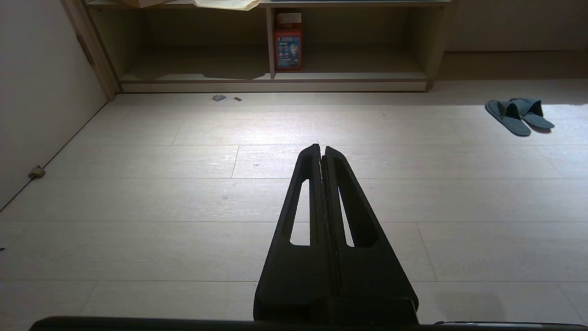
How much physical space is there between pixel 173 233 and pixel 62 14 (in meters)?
1.074

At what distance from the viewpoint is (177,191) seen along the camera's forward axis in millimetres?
1036

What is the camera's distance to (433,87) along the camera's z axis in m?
1.590

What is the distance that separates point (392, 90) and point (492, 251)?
949 mm

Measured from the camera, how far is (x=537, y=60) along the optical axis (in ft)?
5.923

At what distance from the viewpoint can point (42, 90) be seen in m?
1.150

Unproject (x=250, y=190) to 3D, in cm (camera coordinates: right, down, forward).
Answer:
(-15.4, 7.9, 103.2)

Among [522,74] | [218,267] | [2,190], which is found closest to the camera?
[218,267]

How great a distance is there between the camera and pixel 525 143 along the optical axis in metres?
1.221

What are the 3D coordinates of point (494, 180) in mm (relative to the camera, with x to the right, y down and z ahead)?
(713, 48, 1059)

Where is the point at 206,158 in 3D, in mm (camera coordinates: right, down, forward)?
(-343, -35, 1166)

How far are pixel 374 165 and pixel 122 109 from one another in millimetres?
1228

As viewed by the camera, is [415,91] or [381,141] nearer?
[381,141]

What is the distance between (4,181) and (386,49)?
6.147 ft

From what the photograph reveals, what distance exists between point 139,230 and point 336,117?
915mm

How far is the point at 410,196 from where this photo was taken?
1.007 metres

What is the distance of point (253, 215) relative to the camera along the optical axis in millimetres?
951

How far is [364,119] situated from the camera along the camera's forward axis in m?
1.365

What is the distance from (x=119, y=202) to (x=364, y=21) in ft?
5.328

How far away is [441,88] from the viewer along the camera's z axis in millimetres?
1573

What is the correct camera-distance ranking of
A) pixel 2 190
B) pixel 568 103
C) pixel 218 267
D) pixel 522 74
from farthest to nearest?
pixel 522 74, pixel 568 103, pixel 2 190, pixel 218 267

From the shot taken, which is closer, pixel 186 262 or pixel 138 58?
pixel 186 262

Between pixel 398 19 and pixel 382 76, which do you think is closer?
pixel 382 76
